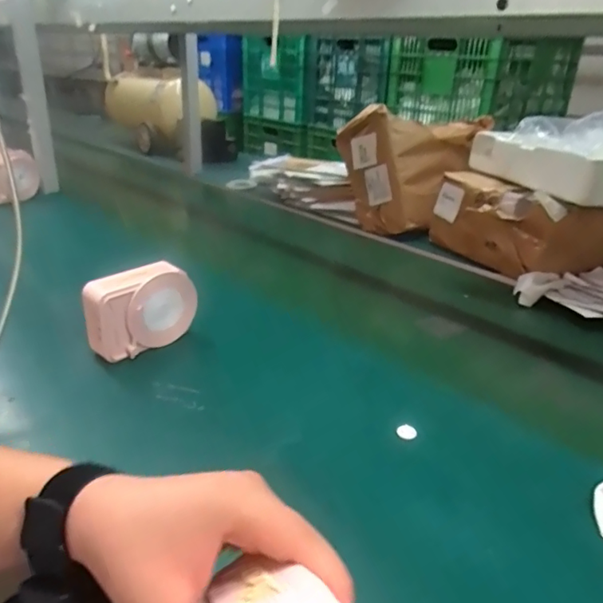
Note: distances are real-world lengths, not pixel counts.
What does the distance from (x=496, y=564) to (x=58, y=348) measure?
117.0cm

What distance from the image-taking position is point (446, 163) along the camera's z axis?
3.778ft

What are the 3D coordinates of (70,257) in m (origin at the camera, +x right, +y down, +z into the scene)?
(-0.596, -0.114, 1.354)

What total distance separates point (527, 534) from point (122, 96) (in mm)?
1957

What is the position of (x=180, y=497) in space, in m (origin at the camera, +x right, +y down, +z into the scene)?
(-0.061, 0.099, 0.265)

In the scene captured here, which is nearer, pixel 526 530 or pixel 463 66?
pixel 526 530

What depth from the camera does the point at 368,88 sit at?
2006 millimetres

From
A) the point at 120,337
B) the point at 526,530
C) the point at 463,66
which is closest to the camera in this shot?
the point at 526,530

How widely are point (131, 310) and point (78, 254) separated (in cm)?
82.0

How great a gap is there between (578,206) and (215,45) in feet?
6.632

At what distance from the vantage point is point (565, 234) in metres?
0.901

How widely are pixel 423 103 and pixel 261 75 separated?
2.594ft

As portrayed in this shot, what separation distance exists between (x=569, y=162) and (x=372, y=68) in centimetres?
127.7

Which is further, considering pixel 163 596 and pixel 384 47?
pixel 384 47

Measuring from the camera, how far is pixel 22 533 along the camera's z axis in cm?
27.2

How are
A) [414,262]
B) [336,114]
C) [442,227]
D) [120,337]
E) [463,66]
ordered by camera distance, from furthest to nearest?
[336,114] → [463,66] → [414,262] → [442,227] → [120,337]

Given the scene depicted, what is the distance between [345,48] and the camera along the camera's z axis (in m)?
1.997

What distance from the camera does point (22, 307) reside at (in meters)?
1.277

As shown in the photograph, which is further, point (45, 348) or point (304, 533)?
point (45, 348)

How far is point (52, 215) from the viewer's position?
4.380 ft

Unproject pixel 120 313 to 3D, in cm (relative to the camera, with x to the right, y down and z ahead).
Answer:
(-22.1, 1.4, 63.9)

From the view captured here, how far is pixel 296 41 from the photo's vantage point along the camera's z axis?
6.872 ft

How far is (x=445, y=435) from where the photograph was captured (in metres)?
0.553
